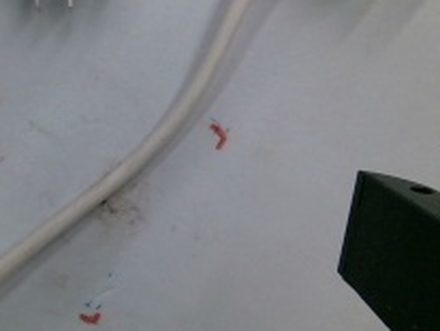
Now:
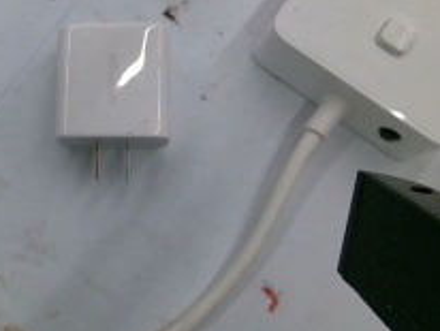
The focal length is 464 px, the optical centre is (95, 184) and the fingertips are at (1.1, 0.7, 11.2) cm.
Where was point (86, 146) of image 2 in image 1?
out of view
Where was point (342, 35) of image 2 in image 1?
out of view
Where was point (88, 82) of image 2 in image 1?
out of view
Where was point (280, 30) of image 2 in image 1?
out of view
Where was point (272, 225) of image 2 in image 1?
[221, 58]
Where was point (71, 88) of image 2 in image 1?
out of view
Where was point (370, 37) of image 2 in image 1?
out of view
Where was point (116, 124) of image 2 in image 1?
out of view
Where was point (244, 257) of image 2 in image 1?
[192, 95]
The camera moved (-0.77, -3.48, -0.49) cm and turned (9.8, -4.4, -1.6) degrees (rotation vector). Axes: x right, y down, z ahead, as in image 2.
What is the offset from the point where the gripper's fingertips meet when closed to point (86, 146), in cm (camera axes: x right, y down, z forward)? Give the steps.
Match in image 1: out of view, so can't triangulate
Depth by eye ~ 20.0 cm
Right of the camera = (x - centre x) * depth / focal length = (86 - 95) * 20.0 / 464 = -0.4 cm
Down from the camera = (y - centre y) * depth / focal length = (146 - 184) * 20.0 / 464 = -1.6 cm
Offset = (right, down, depth) - fingertips = (-0.4, -1.6, 20.0) - (1.1, 0.7, 11.2) = (-1.5, -2.3, 8.8) cm
Between the fingers? no
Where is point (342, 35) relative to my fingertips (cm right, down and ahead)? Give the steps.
Match in image 1: out of view, so can't triangulate
Depth by eye ~ 18.3 cm
Right of the camera = (x - centre x) * depth / focal length = (342 - 95) * 18.3 / 464 = 9.7 cm
Down from the camera = (y - centre y) * depth / focal length = (35 - 184) * 18.3 / 464 = -5.9 cm
Offset = (right, down, depth) - fingertips = (9.7, -5.9, 18.3) - (1.1, 0.7, 11.2) = (8.6, -6.6, 7.1) cm
Between the fingers? no
